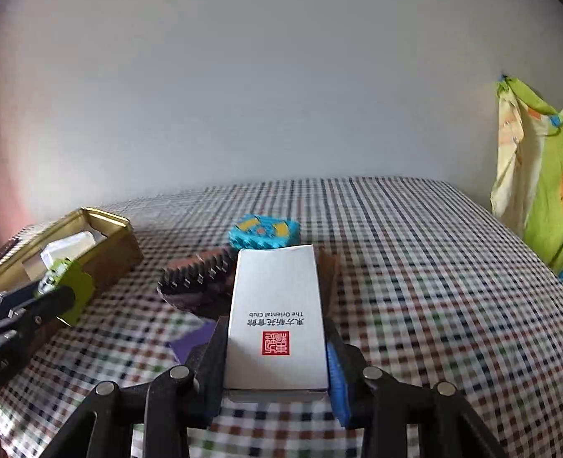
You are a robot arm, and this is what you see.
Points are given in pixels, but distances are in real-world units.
Please estimate how far the spot at pixel (376, 276) lies from the spot at pixel (438, 155). Round it. roughly 39 centimeters
Find the checkered bench. Give the pixel, then the depth in cm. (457, 283), 20 centimeters
How much greater is the camera distance to the spot at pixel (307, 192) than to the spot at pixel (64, 325)? Round it. roughly 25 centimeters
